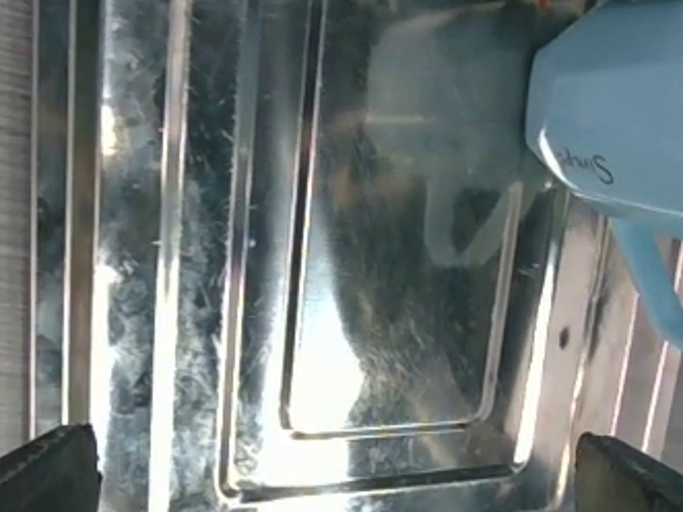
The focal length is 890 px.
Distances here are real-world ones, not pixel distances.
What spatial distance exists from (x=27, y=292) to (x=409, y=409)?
145mm

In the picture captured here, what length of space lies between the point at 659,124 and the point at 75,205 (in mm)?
173

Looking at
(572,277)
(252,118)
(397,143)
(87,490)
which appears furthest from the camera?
(572,277)

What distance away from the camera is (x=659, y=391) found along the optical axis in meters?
0.380

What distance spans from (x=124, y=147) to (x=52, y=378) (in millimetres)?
76

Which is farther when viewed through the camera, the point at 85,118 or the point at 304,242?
the point at 304,242

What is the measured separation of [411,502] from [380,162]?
134 millimetres

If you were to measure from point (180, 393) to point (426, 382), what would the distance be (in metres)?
0.095

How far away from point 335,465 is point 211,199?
110mm

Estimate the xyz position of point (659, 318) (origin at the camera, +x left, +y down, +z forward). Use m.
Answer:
(-0.107, 0.021, 0.297)

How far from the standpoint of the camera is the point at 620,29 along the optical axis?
0.919 ft

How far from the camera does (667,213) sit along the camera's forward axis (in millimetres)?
265

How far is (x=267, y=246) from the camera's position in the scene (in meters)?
0.301

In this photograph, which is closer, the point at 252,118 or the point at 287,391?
the point at 252,118

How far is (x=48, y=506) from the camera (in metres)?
0.123

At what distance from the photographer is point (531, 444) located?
1.194 feet

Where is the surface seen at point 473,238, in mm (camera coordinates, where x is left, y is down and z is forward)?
(-49, -6, 333)

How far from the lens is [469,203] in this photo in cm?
33.0

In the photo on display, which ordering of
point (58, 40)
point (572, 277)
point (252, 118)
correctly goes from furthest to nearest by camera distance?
point (572, 277)
point (252, 118)
point (58, 40)

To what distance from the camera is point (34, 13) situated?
0.850 ft

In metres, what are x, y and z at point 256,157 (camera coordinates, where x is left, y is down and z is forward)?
(0.027, -0.031, 0.295)

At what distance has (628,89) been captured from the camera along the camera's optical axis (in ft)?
0.878

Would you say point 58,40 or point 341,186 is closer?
point 58,40
